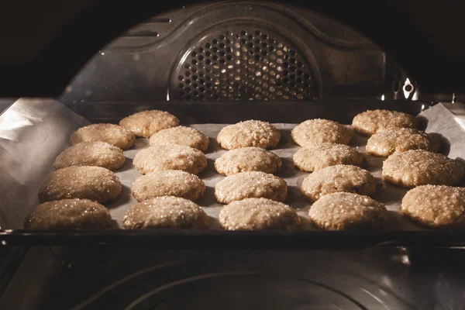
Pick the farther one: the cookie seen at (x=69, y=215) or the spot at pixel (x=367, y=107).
spot at pixel (x=367, y=107)

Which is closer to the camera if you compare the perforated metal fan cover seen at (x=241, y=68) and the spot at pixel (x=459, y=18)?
spot at pixel (x=459, y=18)

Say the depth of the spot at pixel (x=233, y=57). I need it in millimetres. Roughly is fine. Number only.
807

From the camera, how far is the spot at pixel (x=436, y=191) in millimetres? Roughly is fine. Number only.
719

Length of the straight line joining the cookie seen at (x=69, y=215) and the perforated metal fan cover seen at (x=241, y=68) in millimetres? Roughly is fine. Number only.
249

